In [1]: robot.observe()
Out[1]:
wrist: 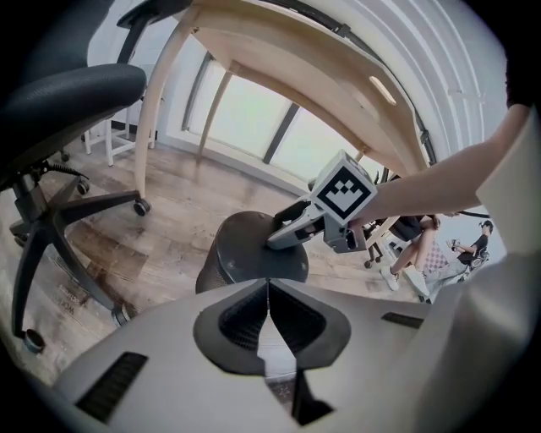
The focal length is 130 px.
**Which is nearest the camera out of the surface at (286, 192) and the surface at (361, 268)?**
The surface at (361, 268)

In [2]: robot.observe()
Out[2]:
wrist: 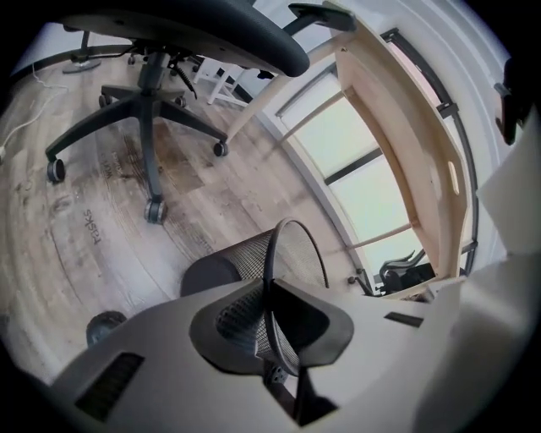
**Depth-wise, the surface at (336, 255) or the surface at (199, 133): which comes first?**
The surface at (199, 133)

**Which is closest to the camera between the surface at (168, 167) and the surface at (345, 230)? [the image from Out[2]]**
The surface at (168, 167)

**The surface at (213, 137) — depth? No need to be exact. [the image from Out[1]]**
1.13 meters

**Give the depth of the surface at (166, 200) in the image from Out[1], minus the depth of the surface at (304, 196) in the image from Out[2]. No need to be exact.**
-0.47 meters

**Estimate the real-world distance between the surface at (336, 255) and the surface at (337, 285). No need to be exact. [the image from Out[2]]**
0.24 meters

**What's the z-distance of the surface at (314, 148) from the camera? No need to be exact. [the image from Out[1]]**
1.21 meters

